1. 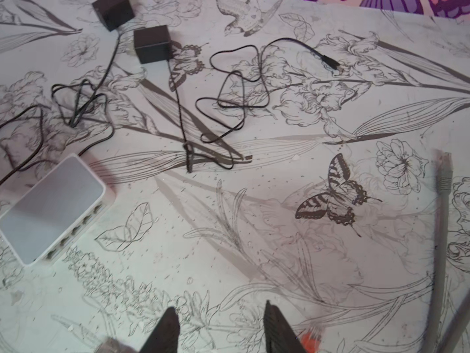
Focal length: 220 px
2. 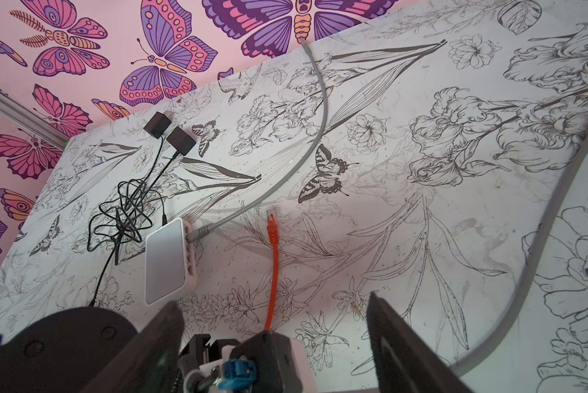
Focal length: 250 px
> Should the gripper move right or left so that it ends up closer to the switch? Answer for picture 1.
left
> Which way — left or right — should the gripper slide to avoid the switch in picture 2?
right
